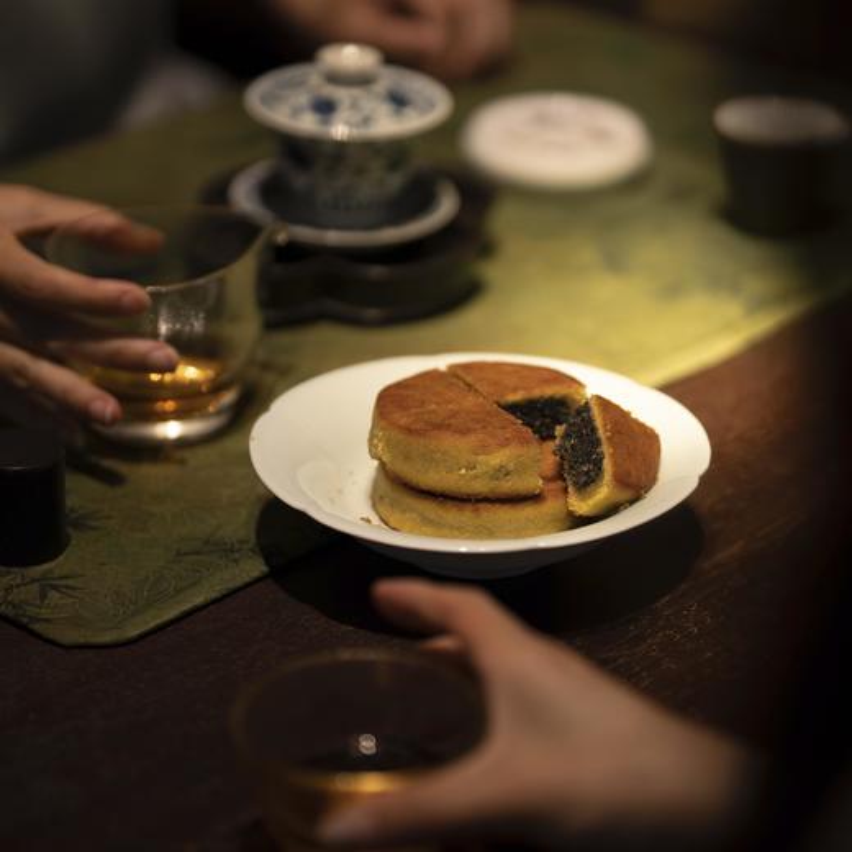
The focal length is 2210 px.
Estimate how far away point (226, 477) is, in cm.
82.9
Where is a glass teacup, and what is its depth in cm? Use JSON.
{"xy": [349, 731], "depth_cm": 62.0}
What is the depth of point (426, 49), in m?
1.215
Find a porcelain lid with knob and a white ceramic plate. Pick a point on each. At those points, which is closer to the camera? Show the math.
Porcelain lid with knob: at (348, 97), depth ≈ 99.9 cm
White ceramic plate: at (344, 467), depth ≈ 79.1 cm
Depths: 79.1 < 99.9
Answer: white ceramic plate
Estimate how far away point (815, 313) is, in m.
0.961
